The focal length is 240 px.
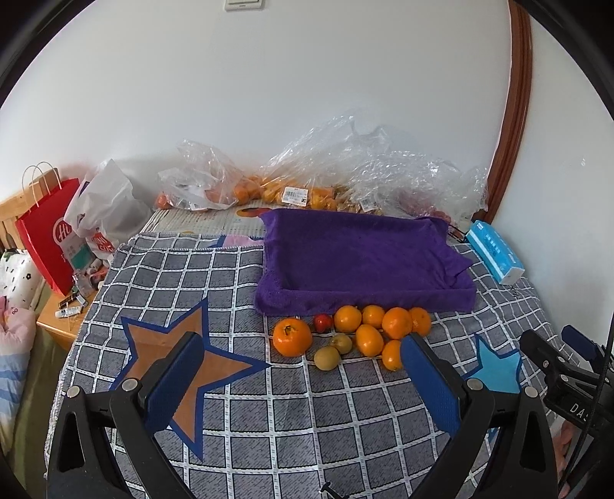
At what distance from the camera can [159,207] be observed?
0.45 metres

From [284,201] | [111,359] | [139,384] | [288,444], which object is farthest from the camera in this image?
[284,201]

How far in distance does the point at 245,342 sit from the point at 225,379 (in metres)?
0.05

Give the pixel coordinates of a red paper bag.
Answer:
(48, 230)

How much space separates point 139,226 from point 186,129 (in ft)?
0.87

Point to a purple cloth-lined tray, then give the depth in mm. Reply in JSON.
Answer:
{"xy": [360, 249], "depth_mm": 405}

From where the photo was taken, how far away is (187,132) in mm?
452

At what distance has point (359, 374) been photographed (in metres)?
0.24

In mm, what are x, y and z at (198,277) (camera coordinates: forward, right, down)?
(321, -153, 16)

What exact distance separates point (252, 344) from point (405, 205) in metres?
0.43

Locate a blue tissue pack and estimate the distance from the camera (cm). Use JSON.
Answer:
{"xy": [495, 249], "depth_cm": 38.4}

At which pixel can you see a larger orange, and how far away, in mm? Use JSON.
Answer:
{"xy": [291, 337], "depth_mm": 235}

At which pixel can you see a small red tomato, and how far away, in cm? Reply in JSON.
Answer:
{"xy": [323, 321], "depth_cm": 27.0}

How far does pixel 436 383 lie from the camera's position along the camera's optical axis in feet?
0.23

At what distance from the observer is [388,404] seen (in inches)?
8.16

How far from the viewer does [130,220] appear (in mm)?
458

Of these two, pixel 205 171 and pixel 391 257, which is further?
pixel 391 257

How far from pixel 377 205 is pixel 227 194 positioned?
1.009 ft

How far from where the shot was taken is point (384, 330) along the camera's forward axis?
261 mm

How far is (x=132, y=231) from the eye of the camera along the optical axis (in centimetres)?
47.0

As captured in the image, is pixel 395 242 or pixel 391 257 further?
pixel 395 242

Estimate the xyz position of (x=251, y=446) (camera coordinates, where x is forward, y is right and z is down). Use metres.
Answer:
(0.167, -0.047, 0.165)
